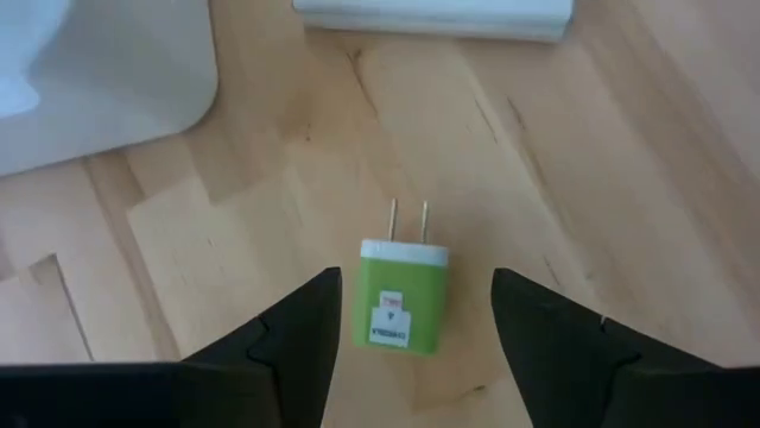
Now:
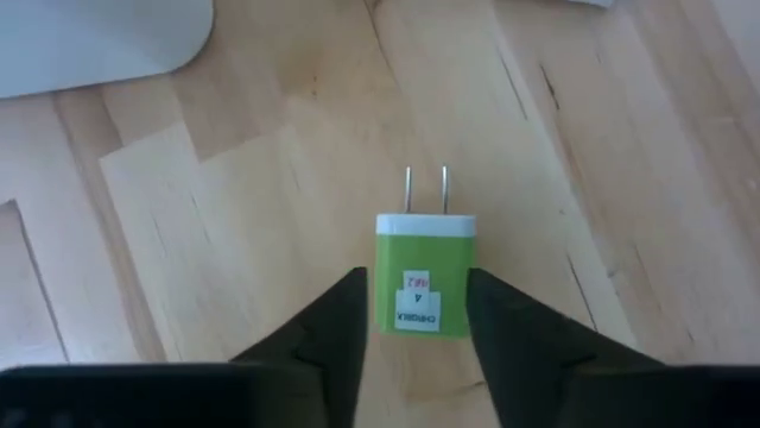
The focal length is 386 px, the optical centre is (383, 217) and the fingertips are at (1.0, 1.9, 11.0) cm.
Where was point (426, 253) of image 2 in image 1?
[402, 277]
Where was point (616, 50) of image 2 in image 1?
[573, 78]
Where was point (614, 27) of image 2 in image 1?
[568, 58]
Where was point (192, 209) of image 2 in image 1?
[209, 248]
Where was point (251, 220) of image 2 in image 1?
[260, 253]
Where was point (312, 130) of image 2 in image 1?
[310, 170]
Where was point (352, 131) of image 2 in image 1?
[344, 168]
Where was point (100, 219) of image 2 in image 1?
[128, 264]
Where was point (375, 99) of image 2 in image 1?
[363, 138]
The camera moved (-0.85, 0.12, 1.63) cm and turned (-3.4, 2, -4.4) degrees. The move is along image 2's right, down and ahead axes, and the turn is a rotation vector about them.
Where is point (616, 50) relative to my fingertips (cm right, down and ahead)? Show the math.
In image 1: (573, 78)
Lens distortion: small
Without the rotation = (573, 78) rotated by (3.4, -2, 4.4) degrees = (571, 69)
Parallax in x = 571 - 616 = -45 px
Pixels from centre = 571 - 383 = 188 px
Depth = (focal length * move right - pixels from centre * move ahead) / parallax = (386 * (-0.85) - 188 * 1.63) / (-45) = (-328.1 - 306.44) / (-45) = -634.54 / (-45) = 14.1 cm
Right of the camera = (x - centre x) * depth / focal length = (616 - 383) * 14.1 / 386 = 8.5 cm
Down from the camera = (y - centre y) * depth / focal length = (50 - 217) * 14.1 / 386 = -6.1 cm
From the fingertips = (right, down, depth) - fingertips = (8.5, -6.1, 14.1) - (1.0, 1.9, 11.0) = (7.5, -8.0, 3.1) cm
If I closed now, would that point be between the fingertips? no
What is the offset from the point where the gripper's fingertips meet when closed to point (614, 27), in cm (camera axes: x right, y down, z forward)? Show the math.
In image 1: (568, 58)
Lens distortion: small
Without the rotation = (568, 58) rotated by (3.4, -2, 4.4) degrees = (569, 48)
Parallax in x = 569 - 614 = -45 px
Pixels from centre = 569 - 383 = 186 px
Depth = (focal length * move right - pixels from centre * move ahead) / parallax = (386 * (-0.85) - 186 * 1.63) / (-45) = (-328.1 - 303.18) / (-45) = -631.28 / (-45) = 14.0 cm
Right of the camera: about 8.5 cm
Down from the camera: about -7.0 cm
From the fingertips = (right, down, depth) - fingertips = (8.5, -7.0, 14.0) - (1.0, 1.9, 11.0) = (7.5, -8.9, 3.0) cm
If I closed now, would that point be between the fingertips? no
